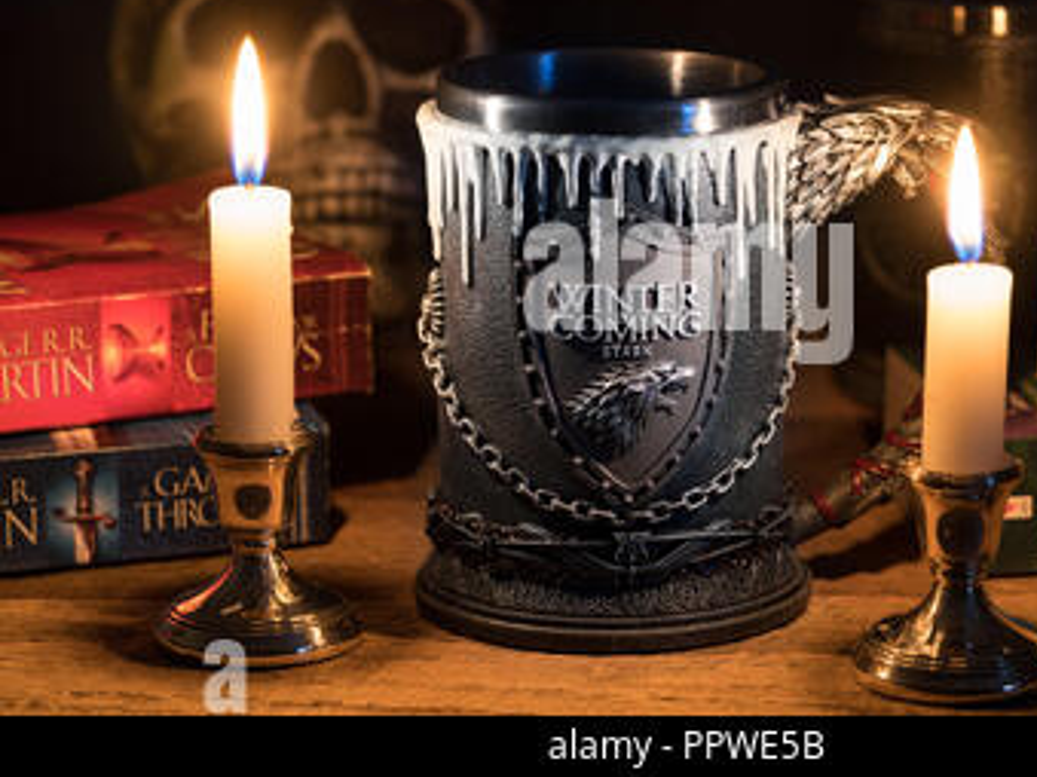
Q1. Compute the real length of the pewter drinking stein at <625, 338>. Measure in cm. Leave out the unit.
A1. 14.5

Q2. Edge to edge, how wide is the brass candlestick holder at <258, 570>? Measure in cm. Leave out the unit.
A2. 5.4

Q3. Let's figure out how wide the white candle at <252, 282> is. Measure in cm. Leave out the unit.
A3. 1.8

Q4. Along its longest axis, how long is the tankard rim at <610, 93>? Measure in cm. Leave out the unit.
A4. 8.3

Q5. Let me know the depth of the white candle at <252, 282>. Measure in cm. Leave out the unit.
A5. 88.9

